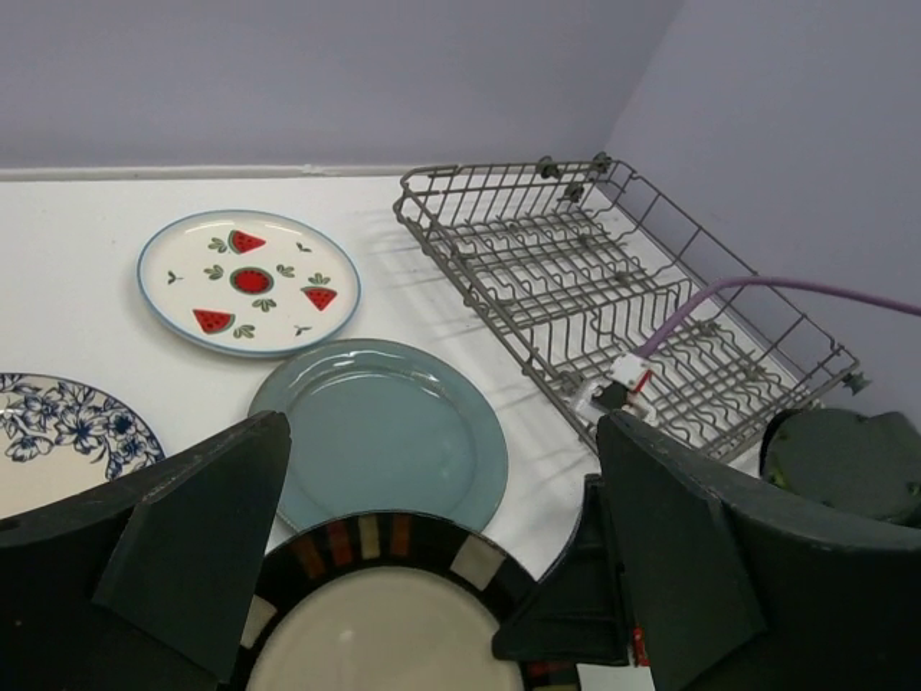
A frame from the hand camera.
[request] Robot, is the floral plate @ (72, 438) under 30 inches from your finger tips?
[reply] yes
